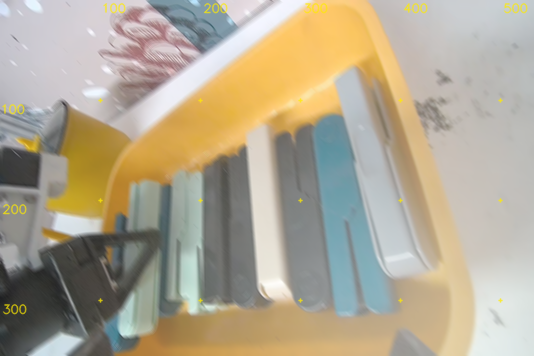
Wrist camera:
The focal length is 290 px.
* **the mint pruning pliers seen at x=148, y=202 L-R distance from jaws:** Left 11.8 centimeters
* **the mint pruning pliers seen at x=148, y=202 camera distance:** 32.8 centimeters
